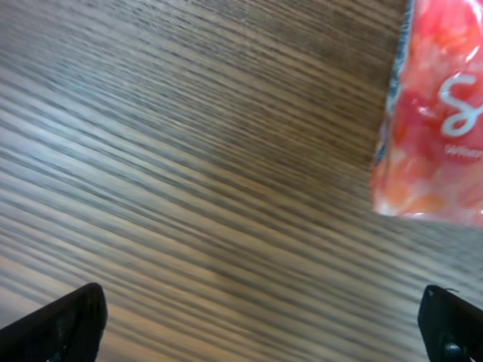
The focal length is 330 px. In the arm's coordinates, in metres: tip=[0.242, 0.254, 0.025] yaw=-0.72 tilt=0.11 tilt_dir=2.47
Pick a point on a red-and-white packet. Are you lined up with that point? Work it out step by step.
Red-and-white packet: at (481, 157)
Spot straight below the gripper: (273, 230)
Offset right in the image ~ 0.050 m
Offset up in the image ~ 0.045 m
Image right, in the arm's axes = (cos(yaw), sin(yaw)) = (cos(-0.72), sin(-0.72)) = (0.752, -0.659)
Image up, in the arm's axes = (-sin(yaw), cos(yaw)) = (0.659, 0.752)
Move = offset right * image right + offset up * image up = 0.050 * (0.752, -0.659) + 0.045 * (0.659, 0.752) = (0.067, 0.001) m
Target = tip + move = (0.242, 0.254) + (0.067, 0.001) = (0.309, 0.255) m
Distance to move = sqrt(0.067**2 + 0.001**2) = 0.067 m
Lined up (within 0.02 m)? 0.067 >= 0.02, so no
